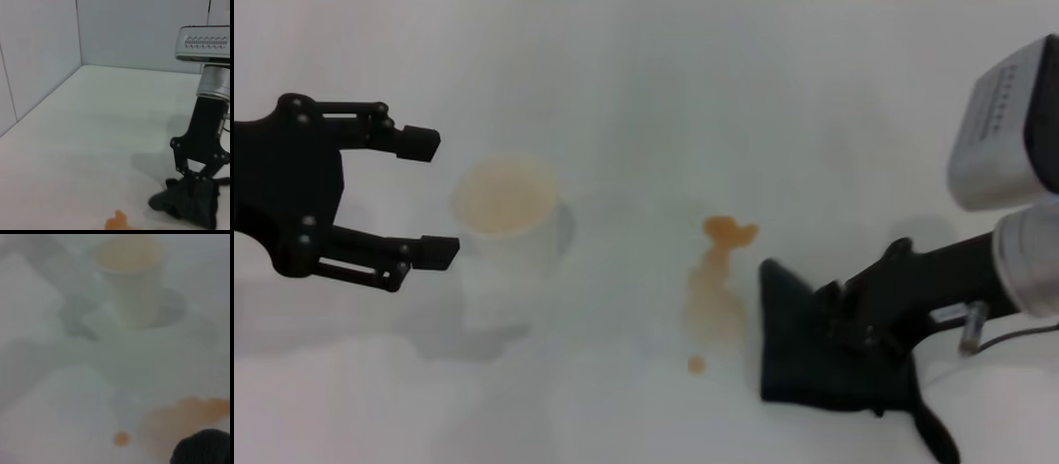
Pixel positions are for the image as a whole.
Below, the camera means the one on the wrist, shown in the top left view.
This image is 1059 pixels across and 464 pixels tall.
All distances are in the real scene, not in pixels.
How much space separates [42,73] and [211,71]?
47.8cm

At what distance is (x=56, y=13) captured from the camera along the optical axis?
78.8cm

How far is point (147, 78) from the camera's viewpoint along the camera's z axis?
0.908 m

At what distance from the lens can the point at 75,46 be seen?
3.074 ft

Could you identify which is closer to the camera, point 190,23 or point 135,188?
point 135,188

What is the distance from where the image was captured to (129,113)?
0.726 meters

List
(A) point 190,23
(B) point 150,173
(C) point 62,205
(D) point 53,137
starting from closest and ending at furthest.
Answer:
(C) point 62,205, (B) point 150,173, (D) point 53,137, (A) point 190,23

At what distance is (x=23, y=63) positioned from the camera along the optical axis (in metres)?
0.679

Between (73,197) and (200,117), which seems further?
(73,197)

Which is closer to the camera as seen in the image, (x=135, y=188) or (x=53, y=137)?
(x=135, y=188)

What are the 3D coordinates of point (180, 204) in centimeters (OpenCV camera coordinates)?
(9.4, 12.9, 42.0)

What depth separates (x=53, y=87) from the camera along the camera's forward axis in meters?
0.832

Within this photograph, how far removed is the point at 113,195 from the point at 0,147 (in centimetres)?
27.1

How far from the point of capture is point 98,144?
2.017 ft

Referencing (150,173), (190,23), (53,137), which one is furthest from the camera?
(190,23)

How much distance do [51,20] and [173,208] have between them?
568mm

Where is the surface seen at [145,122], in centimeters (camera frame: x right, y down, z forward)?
(7.3, 1.8, 68.7)

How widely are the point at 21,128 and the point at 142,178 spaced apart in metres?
0.311

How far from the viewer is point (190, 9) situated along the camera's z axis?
0.833 meters

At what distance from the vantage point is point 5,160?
1.871ft

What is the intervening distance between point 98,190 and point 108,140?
147 mm

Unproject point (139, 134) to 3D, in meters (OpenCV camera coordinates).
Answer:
(0.054, 0.043, 0.644)

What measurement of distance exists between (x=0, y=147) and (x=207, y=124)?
41.8 centimetres
